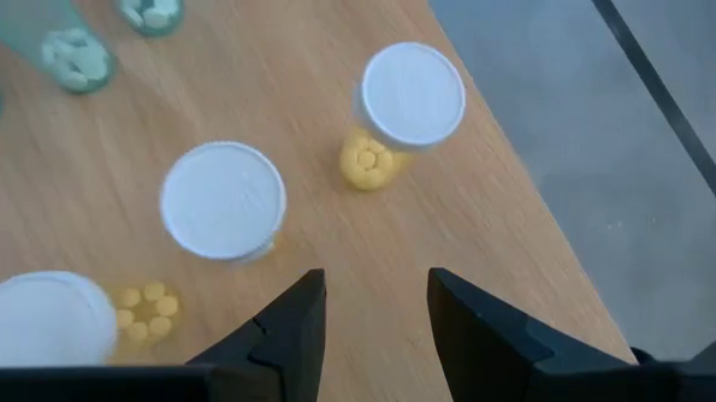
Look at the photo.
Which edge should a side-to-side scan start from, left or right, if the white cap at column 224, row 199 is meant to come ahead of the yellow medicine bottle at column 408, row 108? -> left
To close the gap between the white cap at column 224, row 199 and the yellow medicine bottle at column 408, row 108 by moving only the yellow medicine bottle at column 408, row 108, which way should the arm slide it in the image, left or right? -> left
